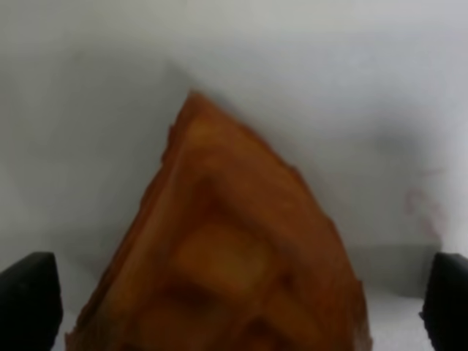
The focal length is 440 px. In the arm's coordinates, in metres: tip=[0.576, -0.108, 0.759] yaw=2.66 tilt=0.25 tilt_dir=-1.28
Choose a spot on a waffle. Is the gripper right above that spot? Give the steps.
Waffle: pixel (235, 256)
Spot straight below the gripper: (244, 286)
Error right in the picture ~ 0.000 m
Error up in the picture ~ 0.019 m
Picture right, in the arm's axes = (cos(yaw), sin(yaw)) = (cos(2.66), sin(2.66)) = (-0.886, 0.463)
Picture up, in the arm's axes = (-sin(yaw), cos(yaw)) = (-0.463, -0.886)
Move = error right * picture right + error up * picture up = 0.000 * (-0.886, 0.463) + 0.019 * (-0.463, -0.886) = (-0.009, -0.017) m
New position = tip + move = (0.576, -0.108) + (-0.009, -0.017) = (0.567, -0.125) m
Length of the move = sqrt((-0.009)**2 + (-0.017)**2) = 0.019 m
Lined up (within 0.02 m)? 0.019 < 0.02, so yes
